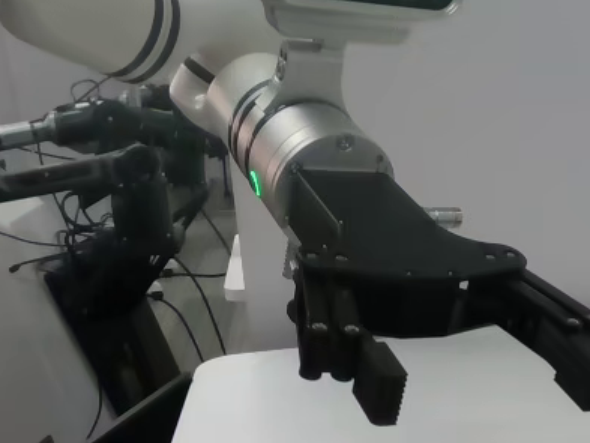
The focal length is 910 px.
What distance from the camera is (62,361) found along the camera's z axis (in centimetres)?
167.9

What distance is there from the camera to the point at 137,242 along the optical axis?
4.952 ft

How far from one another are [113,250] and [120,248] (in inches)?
0.61

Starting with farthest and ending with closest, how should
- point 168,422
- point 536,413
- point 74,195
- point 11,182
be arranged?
point 74,195
point 11,182
point 168,422
point 536,413

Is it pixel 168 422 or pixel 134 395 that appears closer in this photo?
pixel 168 422

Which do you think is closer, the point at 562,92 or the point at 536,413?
the point at 536,413

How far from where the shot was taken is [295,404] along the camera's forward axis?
0.647 metres

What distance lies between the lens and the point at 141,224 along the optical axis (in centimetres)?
149.4

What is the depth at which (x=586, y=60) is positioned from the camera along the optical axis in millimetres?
739

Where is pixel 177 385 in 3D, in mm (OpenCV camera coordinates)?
(-89, 125, 696)

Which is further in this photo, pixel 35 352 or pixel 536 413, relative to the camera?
pixel 35 352

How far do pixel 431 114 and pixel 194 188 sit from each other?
41.31 inches

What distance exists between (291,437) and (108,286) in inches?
41.48

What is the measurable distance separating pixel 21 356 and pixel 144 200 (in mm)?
379

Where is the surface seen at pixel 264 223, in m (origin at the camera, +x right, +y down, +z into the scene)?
(-0.026, 0.001, 0.785)

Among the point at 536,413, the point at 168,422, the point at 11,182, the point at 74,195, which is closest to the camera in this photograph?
the point at 536,413

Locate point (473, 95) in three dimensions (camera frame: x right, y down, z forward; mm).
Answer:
(148, -105, 749)

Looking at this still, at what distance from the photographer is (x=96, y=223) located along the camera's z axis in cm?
155.5

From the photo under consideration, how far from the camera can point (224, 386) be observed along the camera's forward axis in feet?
2.283

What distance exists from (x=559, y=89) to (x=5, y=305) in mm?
1134

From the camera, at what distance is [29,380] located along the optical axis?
1.618 m

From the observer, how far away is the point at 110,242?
4.962ft

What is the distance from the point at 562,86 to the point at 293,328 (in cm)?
30.7
